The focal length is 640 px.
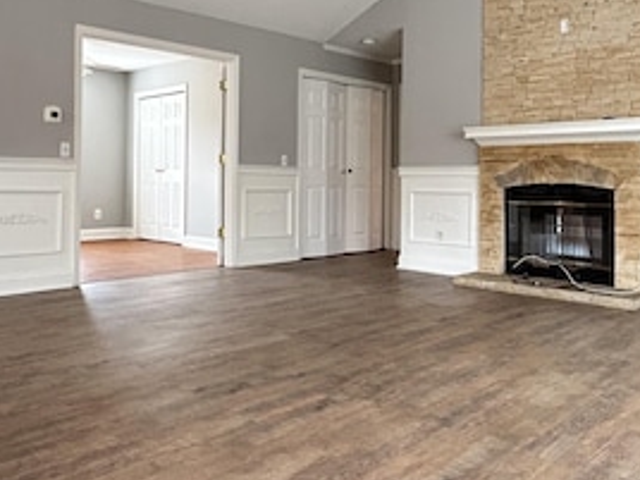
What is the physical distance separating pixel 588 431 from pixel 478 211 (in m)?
3.68

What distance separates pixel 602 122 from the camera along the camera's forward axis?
4.93 m

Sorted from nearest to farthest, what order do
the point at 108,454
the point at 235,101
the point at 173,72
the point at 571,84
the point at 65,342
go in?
the point at 108,454
the point at 65,342
the point at 571,84
the point at 235,101
the point at 173,72

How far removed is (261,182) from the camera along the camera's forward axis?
6.85 metres

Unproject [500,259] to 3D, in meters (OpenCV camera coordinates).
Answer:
(1.63, 0.14, 5.84)

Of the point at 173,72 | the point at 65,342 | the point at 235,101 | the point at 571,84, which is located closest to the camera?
the point at 65,342

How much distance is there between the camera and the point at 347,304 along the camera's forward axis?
4.77 meters

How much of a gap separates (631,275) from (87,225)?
7309 millimetres

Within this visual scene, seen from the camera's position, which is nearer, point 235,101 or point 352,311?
point 352,311

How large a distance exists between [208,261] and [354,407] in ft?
15.5

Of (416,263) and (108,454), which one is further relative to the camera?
(416,263)

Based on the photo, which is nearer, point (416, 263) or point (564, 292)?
point (564, 292)

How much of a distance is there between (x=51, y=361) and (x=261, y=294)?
2.07m

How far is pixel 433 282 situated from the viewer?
5798mm

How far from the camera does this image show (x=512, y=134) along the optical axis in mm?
5462

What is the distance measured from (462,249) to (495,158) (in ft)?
3.08

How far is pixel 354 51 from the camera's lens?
7.65 meters

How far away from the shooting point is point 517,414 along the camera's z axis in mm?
2584

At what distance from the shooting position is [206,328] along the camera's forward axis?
3.96 metres

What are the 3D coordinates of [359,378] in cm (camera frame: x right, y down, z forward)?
(18, 61, 302)

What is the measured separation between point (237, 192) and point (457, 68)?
253 centimetres

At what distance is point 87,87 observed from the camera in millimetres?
9203

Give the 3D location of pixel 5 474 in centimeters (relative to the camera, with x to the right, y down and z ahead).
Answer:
(-96, 70, 206)
